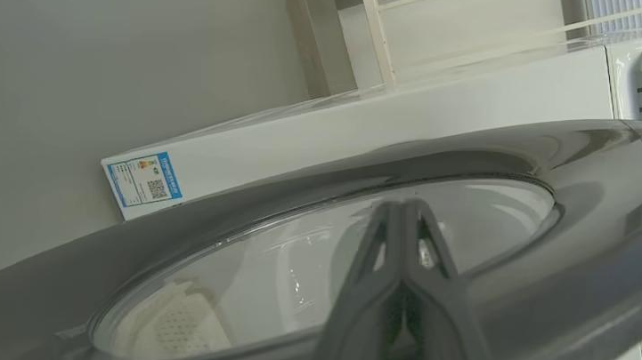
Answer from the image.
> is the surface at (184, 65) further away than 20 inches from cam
yes
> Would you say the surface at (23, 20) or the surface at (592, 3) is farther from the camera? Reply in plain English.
Between the surface at (23, 20) and the surface at (592, 3), the greater distance from the camera belongs to the surface at (592, 3).
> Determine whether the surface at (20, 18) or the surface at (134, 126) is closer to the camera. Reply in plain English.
Between the surface at (134, 126) and the surface at (20, 18), the nearer to the camera turns out to be the surface at (20, 18).
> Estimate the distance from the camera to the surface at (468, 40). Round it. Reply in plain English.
From the lens, the surface at (468, 40) is about 41 inches away.
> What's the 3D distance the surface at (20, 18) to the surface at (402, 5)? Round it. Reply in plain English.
A straight line from the surface at (20, 18) to the surface at (402, 5) would be 31 inches long.
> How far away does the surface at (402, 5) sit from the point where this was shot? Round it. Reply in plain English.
Measured from the camera, the surface at (402, 5) is 42 inches away.
